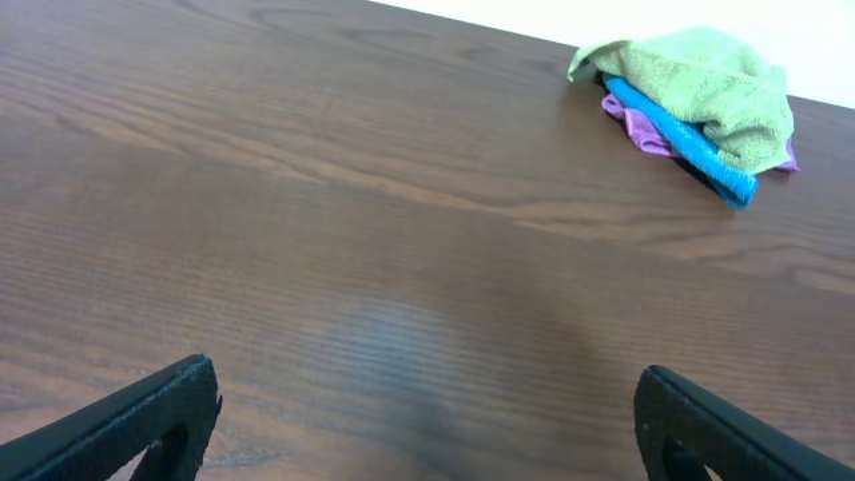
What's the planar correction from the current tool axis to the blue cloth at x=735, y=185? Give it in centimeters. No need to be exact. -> right by 26; down by 4
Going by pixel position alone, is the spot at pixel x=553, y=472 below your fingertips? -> yes
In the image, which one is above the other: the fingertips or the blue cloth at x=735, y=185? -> the blue cloth at x=735, y=185
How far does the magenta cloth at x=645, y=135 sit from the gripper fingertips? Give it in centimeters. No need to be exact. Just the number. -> 40
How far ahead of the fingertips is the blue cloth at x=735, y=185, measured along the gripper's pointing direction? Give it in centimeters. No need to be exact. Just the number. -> 28
